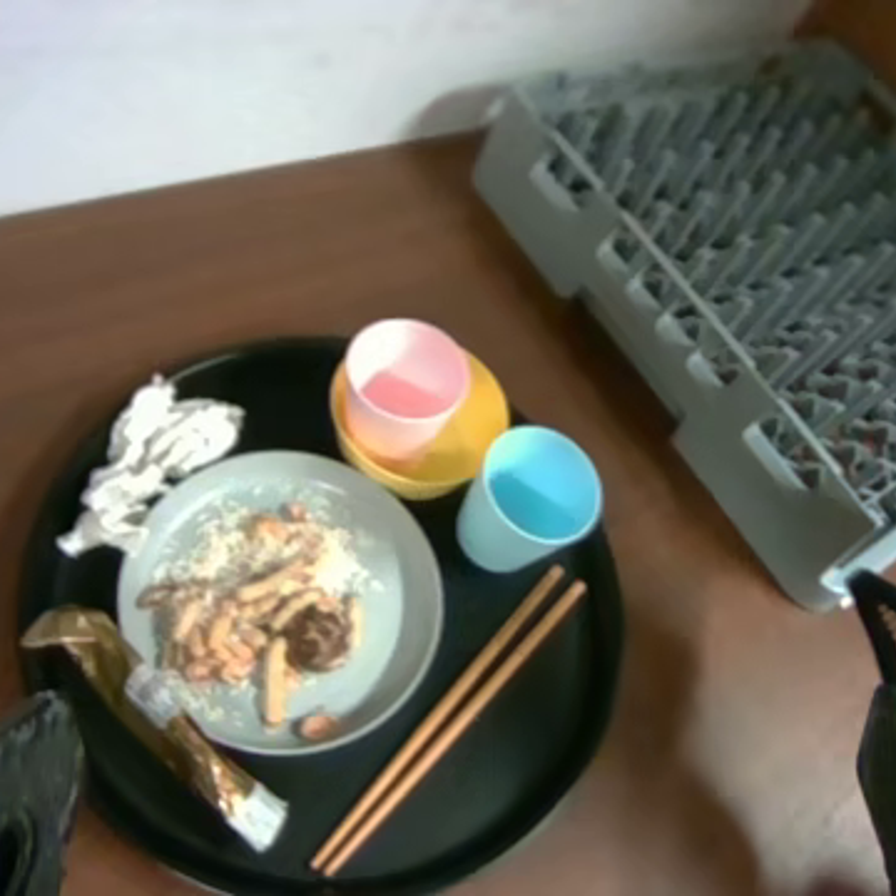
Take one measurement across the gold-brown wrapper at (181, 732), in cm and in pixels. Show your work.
Physical size ≈ 16.6 cm
Edges: (44, 613), (283, 821)
Size in pixels = √((283 - 44)² + (821 - 613)²) = 317 px
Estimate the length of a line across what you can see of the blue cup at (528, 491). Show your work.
Physical size ≈ 9.1 cm
Edges: (459, 525), (590, 463)
Size in pixels = √((590 - 459)² + (525 - 463)²) = 145 px
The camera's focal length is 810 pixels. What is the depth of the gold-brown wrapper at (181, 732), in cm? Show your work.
Distance = focal length × physical size / size in pixels = 810 × 16.6 / 317 = 42.4 cm
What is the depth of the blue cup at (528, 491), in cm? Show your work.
Distance = focal length × physical size / size in pixels = 810 × 9.1 / 145 = 50.8 cm
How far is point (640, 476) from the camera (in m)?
0.636
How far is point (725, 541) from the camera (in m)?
0.628
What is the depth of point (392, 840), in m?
0.443
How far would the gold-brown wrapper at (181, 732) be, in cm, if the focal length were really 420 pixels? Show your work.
Distance = focal length × physical size / size in pixels = 420 × 16.6 / 317 = 22.0 cm
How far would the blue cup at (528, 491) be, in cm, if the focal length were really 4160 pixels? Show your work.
Distance = focal length × physical size / size in pixels = 4160 × 9.1 / 145 = 261.1 cm
